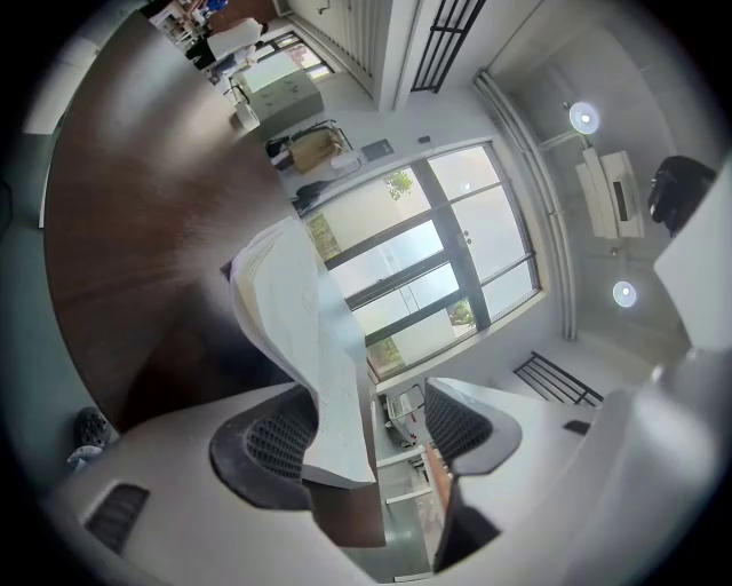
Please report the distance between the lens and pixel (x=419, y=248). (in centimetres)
289.4
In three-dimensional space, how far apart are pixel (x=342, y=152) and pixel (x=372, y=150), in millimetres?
508
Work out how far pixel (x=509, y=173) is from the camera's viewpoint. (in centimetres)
252.2
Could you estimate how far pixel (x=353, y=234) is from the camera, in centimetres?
283.2
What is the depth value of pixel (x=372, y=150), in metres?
2.249
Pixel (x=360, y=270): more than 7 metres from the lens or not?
No.
